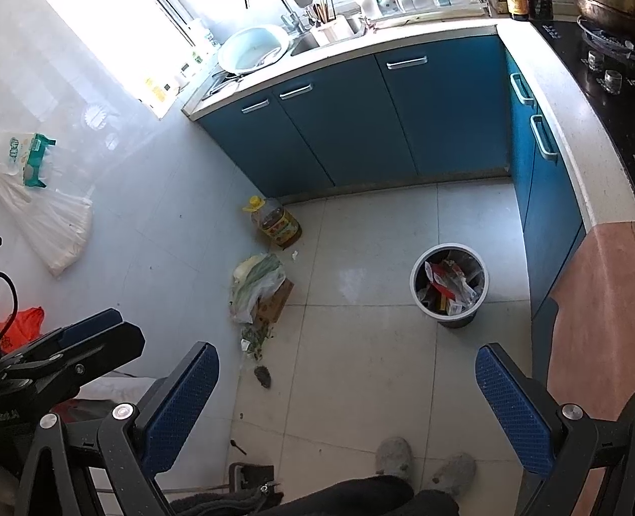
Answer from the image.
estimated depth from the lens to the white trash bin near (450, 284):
932mm
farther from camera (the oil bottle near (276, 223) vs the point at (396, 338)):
The oil bottle near (276, 223)
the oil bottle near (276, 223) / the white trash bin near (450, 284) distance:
869mm
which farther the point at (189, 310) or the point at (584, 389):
The point at (189, 310)
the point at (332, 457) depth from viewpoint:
1033mm
